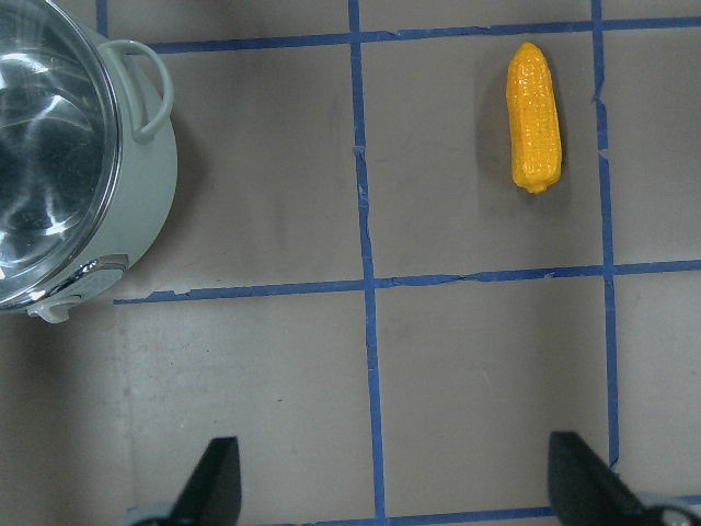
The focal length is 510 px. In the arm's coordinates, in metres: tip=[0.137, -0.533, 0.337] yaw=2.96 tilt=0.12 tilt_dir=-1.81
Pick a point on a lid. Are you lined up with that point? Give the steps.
Lid: at (59, 125)
Spot straight below the gripper: (364, 330)
Gap right in the picture ≈ -0.242 m
Gap up in the picture ≈ 0.177 m
Picture right, in the arm's axes = (cos(yaw), sin(yaw)) = (cos(2.96), sin(2.96)) = (-0.984, 0.181)
Picture up, in the arm's axes = (-sin(yaw), cos(yaw)) = (-0.181, -0.984)
Move = gap right × picture right + gap up × picture up = -0.242 × (-0.984, 0.181) + 0.177 × (-0.181, -0.984) = (0.206, -0.218) m
New position = tip + move = (0.137, -0.533) + (0.206, -0.218) = (0.343, -0.751) m
Length of the move = √(0.206² + (-0.218)²) = 0.300 m
Lined up (within 0.02 m)? 0.300 ≥ 0.02, so no
